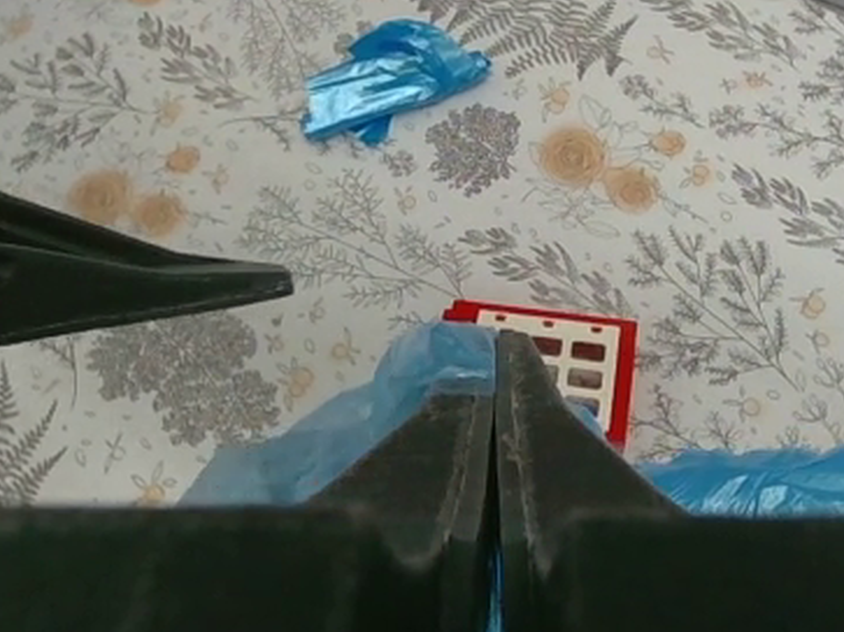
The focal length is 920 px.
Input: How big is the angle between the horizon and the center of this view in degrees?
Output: 68
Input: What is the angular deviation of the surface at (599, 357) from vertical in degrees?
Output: 89
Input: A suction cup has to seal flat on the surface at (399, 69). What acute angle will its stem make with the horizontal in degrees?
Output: 57
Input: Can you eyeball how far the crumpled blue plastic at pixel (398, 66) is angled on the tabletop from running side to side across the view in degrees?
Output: 24
